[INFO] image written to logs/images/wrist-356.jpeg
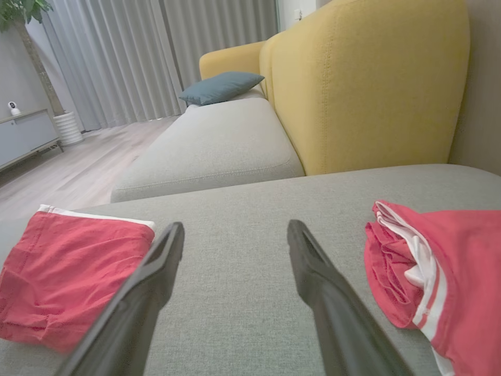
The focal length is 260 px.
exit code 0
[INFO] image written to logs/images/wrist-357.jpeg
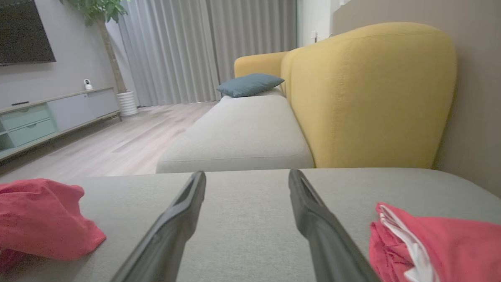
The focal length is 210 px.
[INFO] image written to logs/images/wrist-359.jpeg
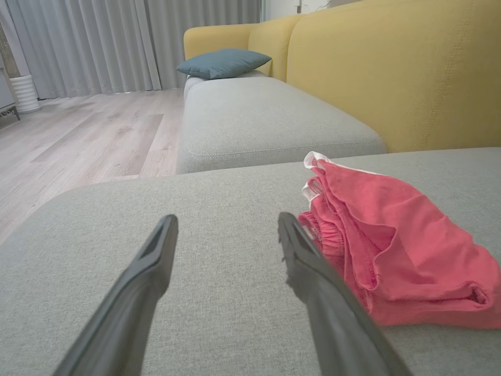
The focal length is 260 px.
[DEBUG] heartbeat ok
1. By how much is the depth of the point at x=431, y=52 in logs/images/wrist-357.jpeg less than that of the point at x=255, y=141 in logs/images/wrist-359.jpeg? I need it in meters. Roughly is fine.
0.2m
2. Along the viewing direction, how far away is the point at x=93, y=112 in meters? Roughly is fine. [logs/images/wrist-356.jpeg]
3.7m
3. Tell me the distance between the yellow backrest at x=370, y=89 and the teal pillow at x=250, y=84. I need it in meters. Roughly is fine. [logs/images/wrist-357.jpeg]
1.3m
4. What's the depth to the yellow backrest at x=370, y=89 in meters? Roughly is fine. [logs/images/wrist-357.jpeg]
0.5m
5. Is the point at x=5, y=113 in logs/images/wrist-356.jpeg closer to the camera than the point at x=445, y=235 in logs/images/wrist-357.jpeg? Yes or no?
no
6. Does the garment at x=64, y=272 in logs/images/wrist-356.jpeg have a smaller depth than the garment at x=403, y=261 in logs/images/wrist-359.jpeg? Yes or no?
no
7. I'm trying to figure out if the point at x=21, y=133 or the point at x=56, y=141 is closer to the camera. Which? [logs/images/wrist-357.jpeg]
the point at x=21, y=133
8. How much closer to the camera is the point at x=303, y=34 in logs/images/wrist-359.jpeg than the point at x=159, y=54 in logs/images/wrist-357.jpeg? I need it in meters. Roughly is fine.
2.4m
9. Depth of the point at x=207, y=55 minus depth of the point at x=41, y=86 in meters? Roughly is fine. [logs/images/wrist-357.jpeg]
1.4m
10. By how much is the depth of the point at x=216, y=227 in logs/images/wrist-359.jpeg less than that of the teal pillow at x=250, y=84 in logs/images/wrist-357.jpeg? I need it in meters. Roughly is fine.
1.4m
